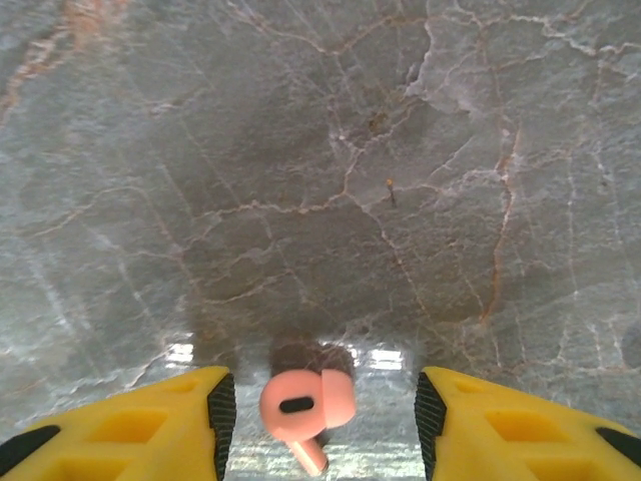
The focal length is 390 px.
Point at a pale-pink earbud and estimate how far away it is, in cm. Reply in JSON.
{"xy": [300, 401], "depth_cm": 8.5}
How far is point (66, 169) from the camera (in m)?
0.08
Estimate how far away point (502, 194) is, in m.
0.08
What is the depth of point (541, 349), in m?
0.09
